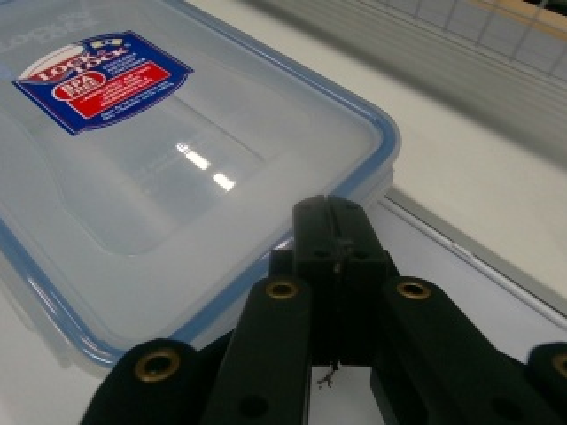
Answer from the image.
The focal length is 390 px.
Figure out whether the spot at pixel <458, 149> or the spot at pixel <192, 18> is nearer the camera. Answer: The spot at pixel <192, 18>.
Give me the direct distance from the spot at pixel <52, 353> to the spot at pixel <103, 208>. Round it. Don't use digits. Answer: Seven centimetres.
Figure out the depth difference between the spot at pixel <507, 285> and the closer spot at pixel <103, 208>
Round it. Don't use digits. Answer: Six centimetres.
